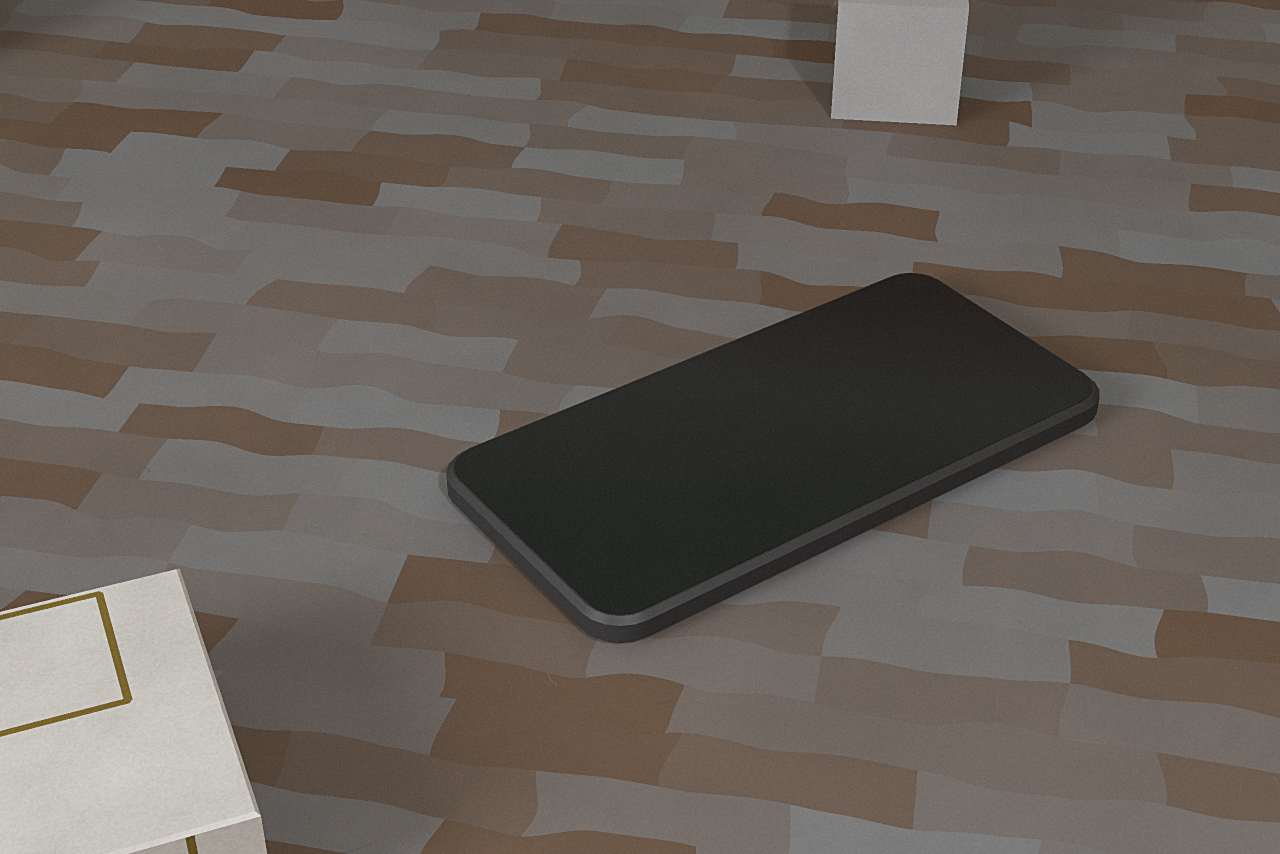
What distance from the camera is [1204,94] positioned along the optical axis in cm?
65.6

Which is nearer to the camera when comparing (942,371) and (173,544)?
(173,544)

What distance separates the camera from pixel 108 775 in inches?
14.52

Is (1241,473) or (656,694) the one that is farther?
(1241,473)

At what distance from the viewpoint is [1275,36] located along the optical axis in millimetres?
692

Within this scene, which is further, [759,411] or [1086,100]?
[1086,100]

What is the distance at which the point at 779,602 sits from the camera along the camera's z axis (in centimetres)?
45.2

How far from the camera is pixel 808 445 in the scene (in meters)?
0.49

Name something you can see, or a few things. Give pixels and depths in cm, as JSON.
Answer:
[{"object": "block", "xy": [899, 60], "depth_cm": 62.7}]

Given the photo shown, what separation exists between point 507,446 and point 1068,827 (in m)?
0.17

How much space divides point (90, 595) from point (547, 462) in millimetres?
119

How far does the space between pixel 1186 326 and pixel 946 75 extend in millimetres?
130

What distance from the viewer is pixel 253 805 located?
14.28 inches

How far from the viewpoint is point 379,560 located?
1.521ft

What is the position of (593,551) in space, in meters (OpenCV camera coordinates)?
(-0.011, 0.029, 0.454)

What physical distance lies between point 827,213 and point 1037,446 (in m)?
0.13

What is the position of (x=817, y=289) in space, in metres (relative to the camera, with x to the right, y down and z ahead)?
(0.050, -0.039, 0.559)

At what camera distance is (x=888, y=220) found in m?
0.59
